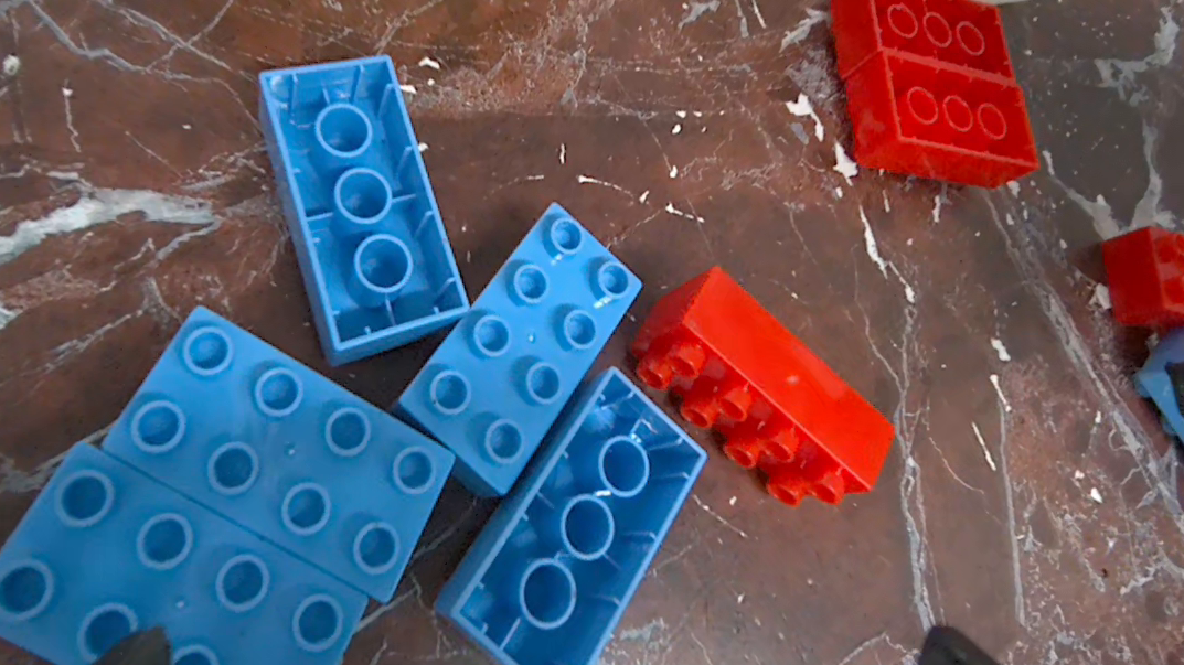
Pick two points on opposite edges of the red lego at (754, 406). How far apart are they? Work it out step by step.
Actual size ≈ 3.5 cm
Opposite edges: (724, 441), (807, 349)
Apparent size = sqrt((807 - 724)^2 + (441 - 349)^2) = 124 px
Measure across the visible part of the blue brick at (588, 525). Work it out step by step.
Actual size ≈ 6.4 cm
Opposite edges: (498, 661), (663, 413)
Apparent size = sqrt((663 - 498)^2 + (661 - 413)^2) = 298 px
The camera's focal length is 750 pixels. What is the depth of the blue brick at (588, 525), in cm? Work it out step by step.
Distance from the camera = focal length * actual size / apparent size = 750 * 6.4 / 298 = 16.1 cm
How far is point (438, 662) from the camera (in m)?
0.17
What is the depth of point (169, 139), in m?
0.18
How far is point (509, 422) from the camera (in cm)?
16.7
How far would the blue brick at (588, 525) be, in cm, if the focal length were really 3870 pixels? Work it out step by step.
Distance from the camera = focal length * actual size / apparent size = 3870 * 6.4 / 298 = 83.1 cm
